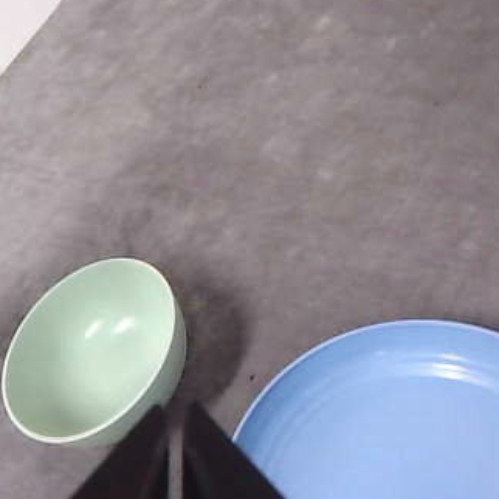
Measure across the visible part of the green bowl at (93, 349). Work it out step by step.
True span ≈ 13.6 cm
Edge pixels: (12, 422), (172, 293)
Apparent span = √((172 − 12)² + (422 − 293)²) = 206 px
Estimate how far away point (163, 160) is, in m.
0.62
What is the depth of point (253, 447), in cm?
39.7
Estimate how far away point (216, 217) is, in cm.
54.8
